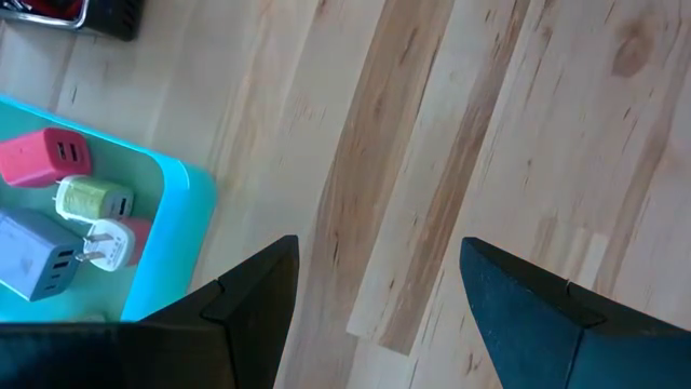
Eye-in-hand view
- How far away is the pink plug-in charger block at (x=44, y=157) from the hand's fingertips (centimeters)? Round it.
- Roughly 25 cm.
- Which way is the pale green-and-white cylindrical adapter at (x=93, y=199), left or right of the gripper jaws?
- Left.
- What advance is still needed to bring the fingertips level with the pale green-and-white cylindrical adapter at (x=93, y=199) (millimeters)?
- Roughly 119 mm.
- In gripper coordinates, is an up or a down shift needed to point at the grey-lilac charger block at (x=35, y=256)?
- Down.
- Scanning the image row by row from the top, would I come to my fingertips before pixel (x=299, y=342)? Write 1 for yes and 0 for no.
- 1.
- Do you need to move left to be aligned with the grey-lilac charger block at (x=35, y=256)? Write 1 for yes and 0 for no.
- 1
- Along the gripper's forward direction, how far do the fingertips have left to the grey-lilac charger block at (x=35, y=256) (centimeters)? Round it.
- Roughly 11 cm.
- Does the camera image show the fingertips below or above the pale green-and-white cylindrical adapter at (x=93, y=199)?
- Below.
